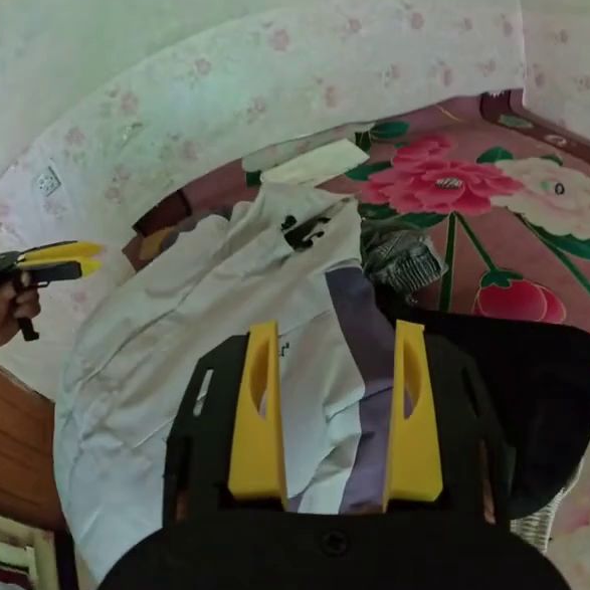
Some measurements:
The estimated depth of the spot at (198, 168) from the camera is 1050 millimetres.
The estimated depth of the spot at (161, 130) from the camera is 933 millimetres.
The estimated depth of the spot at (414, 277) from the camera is 433 millimetres.
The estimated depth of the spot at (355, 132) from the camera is 1096 millimetres.
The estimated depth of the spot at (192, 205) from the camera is 1132 millimetres.
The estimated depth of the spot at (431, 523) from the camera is 39 millimetres.
